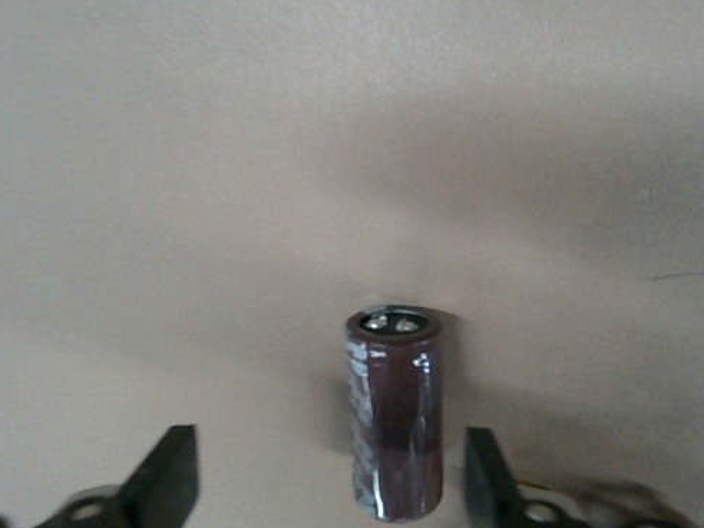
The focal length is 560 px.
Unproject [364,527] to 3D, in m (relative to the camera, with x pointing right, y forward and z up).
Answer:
(0.005, 0.211, -0.100)

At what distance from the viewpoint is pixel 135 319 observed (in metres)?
0.210

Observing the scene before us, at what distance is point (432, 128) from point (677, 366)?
0.103m

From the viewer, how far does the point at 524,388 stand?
17.9cm

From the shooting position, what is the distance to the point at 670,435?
0.171 m

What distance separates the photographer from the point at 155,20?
6.89 inches

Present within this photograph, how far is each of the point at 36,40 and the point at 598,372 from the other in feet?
0.702

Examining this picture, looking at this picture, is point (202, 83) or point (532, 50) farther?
point (202, 83)

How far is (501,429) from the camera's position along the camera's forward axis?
0.607ft

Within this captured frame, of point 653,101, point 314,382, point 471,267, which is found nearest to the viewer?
point 653,101

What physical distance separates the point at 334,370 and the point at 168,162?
0.298ft

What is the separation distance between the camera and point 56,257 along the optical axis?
0.211 m

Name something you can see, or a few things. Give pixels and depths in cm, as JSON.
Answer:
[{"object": "dark brown capacitor", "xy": [396, 423], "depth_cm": 16.0}]

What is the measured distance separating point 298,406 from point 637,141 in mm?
140

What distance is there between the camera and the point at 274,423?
208 millimetres

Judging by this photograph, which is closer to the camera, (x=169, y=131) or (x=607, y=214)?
(x=607, y=214)

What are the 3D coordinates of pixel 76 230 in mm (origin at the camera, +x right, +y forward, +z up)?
(-101, 205, 12)

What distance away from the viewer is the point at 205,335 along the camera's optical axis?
0.204 metres
